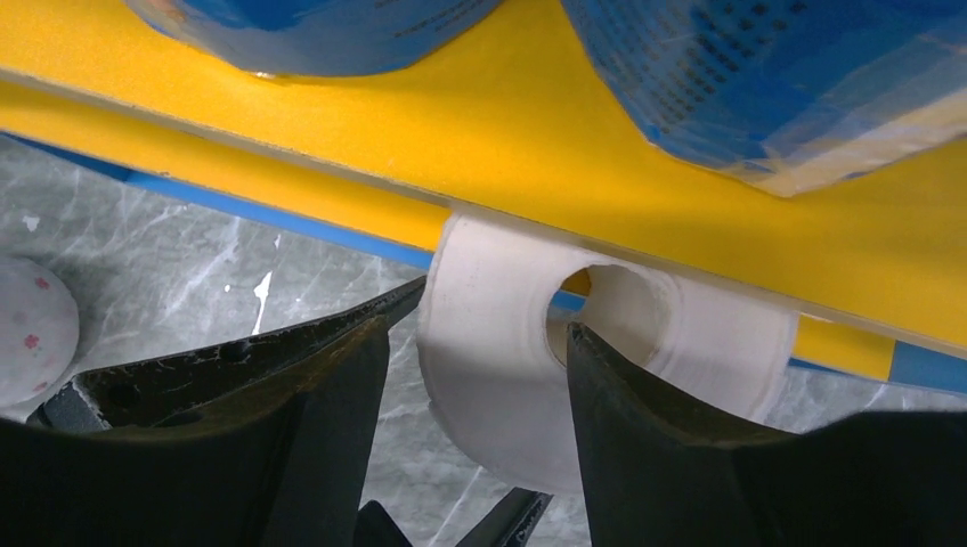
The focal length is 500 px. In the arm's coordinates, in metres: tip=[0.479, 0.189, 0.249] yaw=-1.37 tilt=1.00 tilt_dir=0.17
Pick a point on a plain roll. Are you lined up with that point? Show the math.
Plain roll: pixel (490, 389)
Going straight down, the gripper lands at: (473, 333)
Offset right in the image ≈ 0.006 m
Offset up in the image ≈ -0.017 m
Image right, in the arm's axes = (cos(yaw), sin(yaw)) = (cos(-1.37), sin(-1.37)) = (0.199, -0.980)
Image up, in the arm's axes = (-sin(yaw), cos(yaw)) = (0.980, 0.199)
Move = offset right × image right + offset up × image up = 0.006 × (0.199, -0.980) + (-0.017) × (0.980, 0.199) = (-0.015, -0.009) m
New position = tip + move = (0.479, 0.189) + (-0.015, -0.009) = (0.464, 0.180) m
Length of the move = √((-0.015)² + (-0.009)²) = 0.017 m
Lined up (within 0.02 m)? 0.017 < 0.02, so yes
